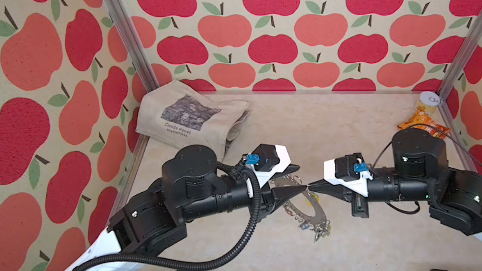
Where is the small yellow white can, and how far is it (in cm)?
(428, 99), 113.7 cm
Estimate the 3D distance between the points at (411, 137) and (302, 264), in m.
0.54
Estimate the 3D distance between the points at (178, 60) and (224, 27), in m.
0.24
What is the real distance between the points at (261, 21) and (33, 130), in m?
0.72
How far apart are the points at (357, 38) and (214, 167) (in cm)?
86.8
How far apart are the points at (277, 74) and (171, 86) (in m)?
0.42
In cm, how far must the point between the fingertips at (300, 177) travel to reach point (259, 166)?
13.7
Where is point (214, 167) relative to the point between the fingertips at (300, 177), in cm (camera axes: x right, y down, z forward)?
-12.4, -4.0, -13.4
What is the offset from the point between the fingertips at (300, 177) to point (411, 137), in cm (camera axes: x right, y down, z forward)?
15.9, -7.7, -9.1
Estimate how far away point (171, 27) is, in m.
1.06
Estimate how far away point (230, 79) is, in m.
1.23
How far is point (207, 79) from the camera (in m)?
1.24
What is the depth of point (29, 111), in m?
0.65
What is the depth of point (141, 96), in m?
1.10
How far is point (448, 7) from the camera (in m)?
0.99
